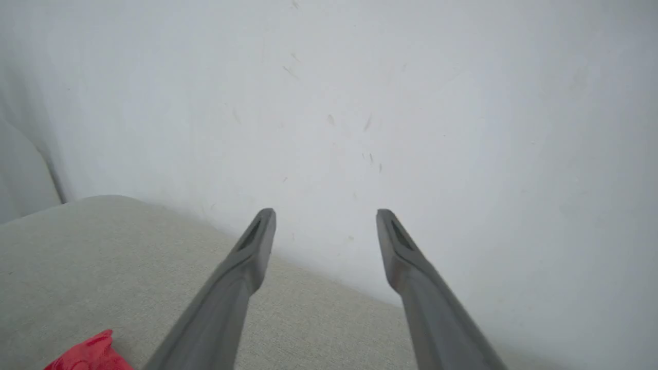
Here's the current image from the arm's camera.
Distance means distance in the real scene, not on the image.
[INFO] the spot at pixel (309, 36) → the spot at pixel (215, 298) length: 42 centimeters
[INFO] the spot at pixel (280, 65)–the spot at pixel (136, 77) distance: 36 centimeters
[INFO] the spot at pixel (264, 329) distance from lens: 31 centimeters
[INFO] the spot at pixel (300, 143) depth estimate: 46 centimeters
[INFO] more remote of the spot at pixel (136, 77) and the spot at pixel (480, 238): the spot at pixel (136, 77)
[INFO] the spot at pixel (215, 298) range from camera: 7 centimeters
[INFO] the spot at pixel (280, 65) depth estimate: 43 centimeters
